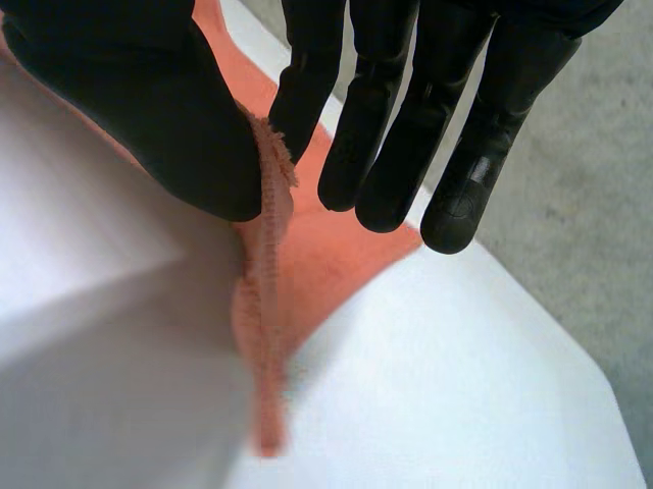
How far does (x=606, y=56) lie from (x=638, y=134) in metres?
0.111

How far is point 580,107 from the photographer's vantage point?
54.3cm

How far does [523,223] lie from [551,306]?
0.138 metres

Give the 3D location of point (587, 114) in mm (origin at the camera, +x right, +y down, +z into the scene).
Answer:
(360, -173, 542)

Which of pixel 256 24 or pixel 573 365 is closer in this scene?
pixel 573 365

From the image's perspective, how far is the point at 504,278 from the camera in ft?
1.948

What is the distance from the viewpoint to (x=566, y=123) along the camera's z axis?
55.5cm

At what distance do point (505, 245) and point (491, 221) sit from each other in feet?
0.141

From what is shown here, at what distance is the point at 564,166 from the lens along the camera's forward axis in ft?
1.865

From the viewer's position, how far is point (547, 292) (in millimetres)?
619

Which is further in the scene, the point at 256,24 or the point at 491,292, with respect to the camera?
the point at 256,24

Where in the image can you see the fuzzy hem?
(267,194)

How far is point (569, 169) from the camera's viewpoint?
0.566 m

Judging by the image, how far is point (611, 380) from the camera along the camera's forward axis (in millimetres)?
609

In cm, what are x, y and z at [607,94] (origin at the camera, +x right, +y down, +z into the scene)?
(37.7, -19.5, 52.7)

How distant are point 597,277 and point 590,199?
4.62 inches

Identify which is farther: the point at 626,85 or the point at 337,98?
the point at 337,98

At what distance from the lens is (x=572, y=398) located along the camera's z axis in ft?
1.445
